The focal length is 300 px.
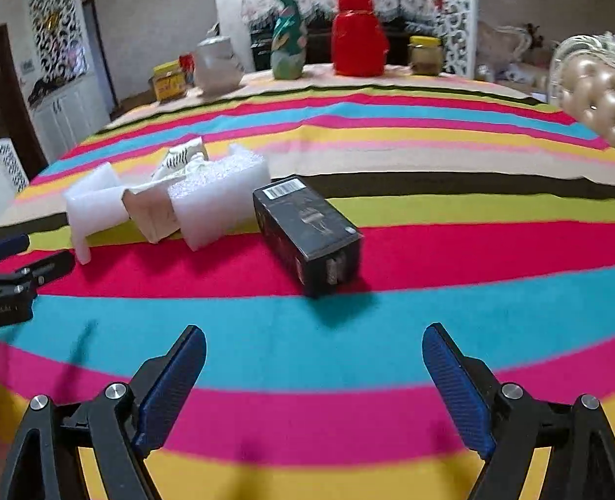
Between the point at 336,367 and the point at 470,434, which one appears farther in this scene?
the point at 336,367

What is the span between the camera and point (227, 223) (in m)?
0.239

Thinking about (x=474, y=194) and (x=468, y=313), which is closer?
(x=468, y=313)

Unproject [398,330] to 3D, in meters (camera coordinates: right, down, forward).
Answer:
(0.054, 0.048, 0.169)

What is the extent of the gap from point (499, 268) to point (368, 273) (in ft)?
0.333

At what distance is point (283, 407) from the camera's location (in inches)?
5.61

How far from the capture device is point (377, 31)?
589 millimetres

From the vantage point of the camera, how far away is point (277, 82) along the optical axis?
66.3 cm

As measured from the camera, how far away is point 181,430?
13.3 cm

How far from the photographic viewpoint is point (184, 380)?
92mm

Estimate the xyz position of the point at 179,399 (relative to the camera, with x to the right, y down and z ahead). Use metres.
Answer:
(-0.043, 0.050, 0.086)

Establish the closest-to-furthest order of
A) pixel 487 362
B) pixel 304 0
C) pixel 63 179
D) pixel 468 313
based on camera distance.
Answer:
pixel 487 362 < pixel 468 313 < pixel 63 179 < pixel 304 0

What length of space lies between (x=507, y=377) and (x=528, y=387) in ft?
0.054

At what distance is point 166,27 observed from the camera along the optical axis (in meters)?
2.627

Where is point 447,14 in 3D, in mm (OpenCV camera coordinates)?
(1097, -1877, 1660)

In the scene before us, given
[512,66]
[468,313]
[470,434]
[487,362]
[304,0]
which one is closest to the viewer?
[470,434]

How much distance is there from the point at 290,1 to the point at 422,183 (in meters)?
0.616

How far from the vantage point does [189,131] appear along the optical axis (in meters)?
0.466

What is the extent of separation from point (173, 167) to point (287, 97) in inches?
13.99

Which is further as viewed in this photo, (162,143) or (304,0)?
(304,0)

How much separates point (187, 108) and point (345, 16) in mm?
441

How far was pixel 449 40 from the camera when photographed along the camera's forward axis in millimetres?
1790

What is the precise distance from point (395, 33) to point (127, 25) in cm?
335.6
